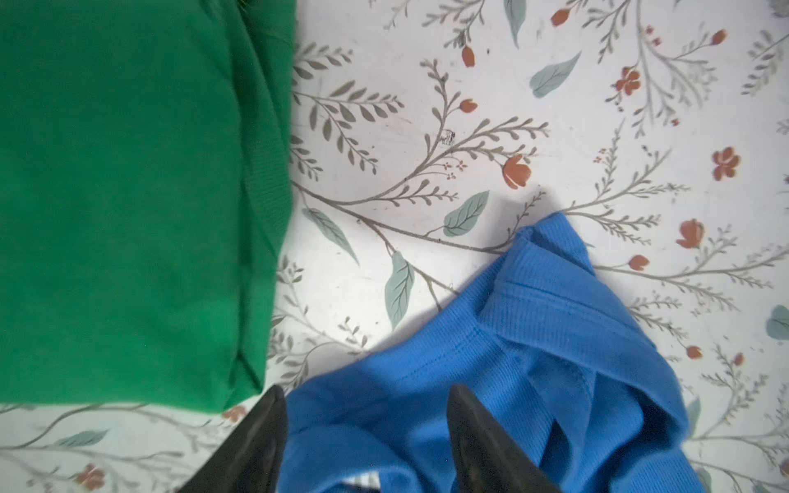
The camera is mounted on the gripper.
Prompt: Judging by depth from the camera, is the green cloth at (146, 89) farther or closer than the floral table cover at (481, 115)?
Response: closer

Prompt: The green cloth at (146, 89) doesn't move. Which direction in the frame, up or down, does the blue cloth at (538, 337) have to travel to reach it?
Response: up

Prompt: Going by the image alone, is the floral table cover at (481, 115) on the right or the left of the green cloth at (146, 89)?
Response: right

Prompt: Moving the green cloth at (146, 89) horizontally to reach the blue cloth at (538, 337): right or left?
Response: right

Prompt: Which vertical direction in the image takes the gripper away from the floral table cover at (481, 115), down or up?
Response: down

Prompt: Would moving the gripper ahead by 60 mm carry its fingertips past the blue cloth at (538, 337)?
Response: Yes.

